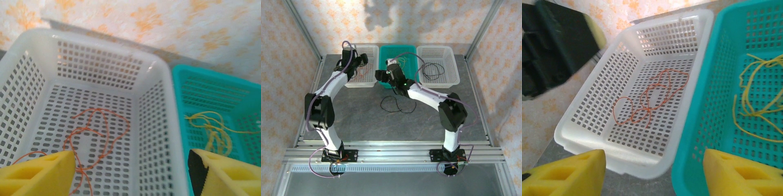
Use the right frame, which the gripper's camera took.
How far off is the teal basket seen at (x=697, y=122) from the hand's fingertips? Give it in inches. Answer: Roughly 5.0 in.
